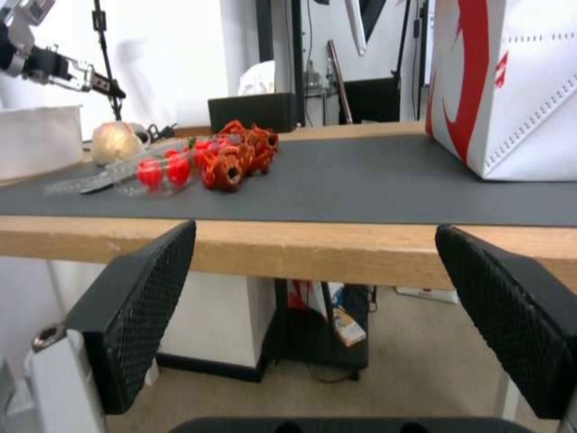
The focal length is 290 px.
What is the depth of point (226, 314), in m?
1.162
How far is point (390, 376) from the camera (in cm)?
116.2
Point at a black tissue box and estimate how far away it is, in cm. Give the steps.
Location: (271, 110)
Opposite edges: (210, 114), (296, 112)
Span in pixels = √((296 − 210)² + (114 − 112)²) = 86 px
Physical span ≈ 23.9 cm
Distance = focal length × physical span ÷ span in pixels = 290 × 23.9 ÷ 86 = 80.6 cm
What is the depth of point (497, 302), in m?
0.085
